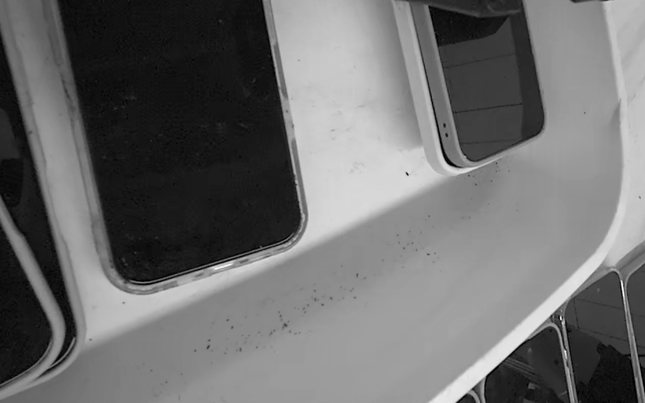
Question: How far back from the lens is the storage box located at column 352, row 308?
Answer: 263 millimeters

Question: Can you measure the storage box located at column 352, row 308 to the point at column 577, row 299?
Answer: 176 millimeters

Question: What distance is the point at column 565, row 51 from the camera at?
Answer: 254 millimeters

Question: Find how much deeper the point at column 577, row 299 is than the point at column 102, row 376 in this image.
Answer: 111 millimeters

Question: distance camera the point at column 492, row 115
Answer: 248 millimeters

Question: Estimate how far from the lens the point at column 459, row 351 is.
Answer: 211 millimeters

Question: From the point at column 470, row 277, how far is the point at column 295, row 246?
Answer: 92 millimeters

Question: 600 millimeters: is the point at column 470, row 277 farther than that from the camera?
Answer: no

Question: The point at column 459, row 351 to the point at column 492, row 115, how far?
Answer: 111 millimeters

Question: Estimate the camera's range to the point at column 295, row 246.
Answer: 250 millimeters

